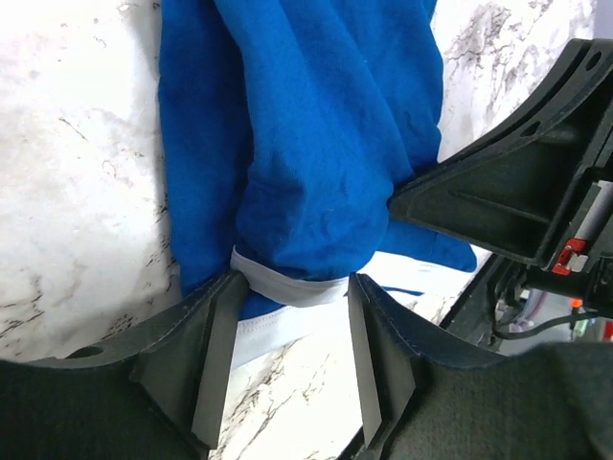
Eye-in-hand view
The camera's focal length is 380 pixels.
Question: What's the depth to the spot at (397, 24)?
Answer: Approximately 17.5 cm.

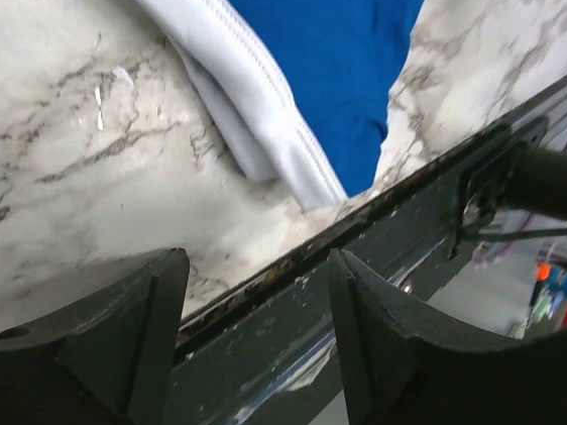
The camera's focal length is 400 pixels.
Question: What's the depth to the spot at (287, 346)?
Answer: Approximately 23.0 cm.

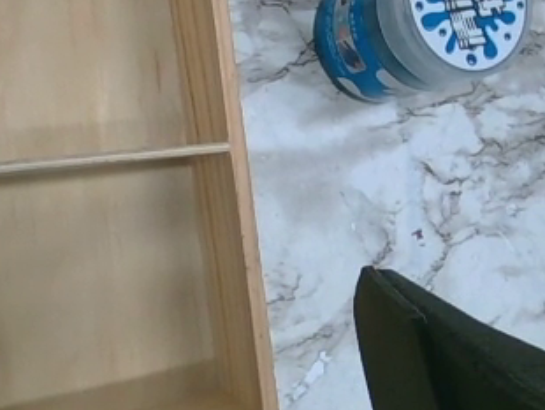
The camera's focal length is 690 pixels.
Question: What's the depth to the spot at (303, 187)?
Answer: Approximately 33.1 cm.

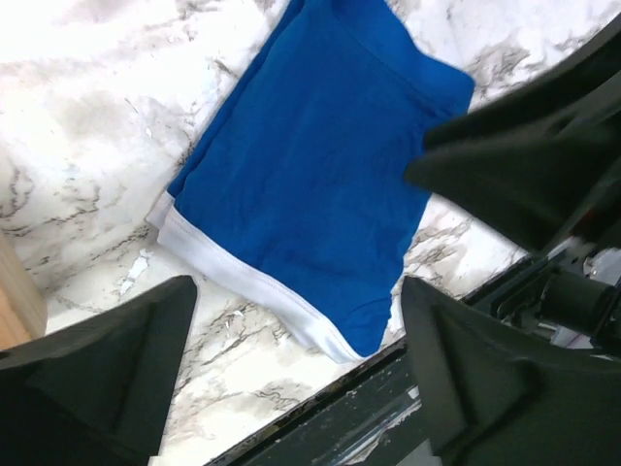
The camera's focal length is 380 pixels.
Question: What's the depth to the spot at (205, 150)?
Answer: Approximately 20.7 cm.

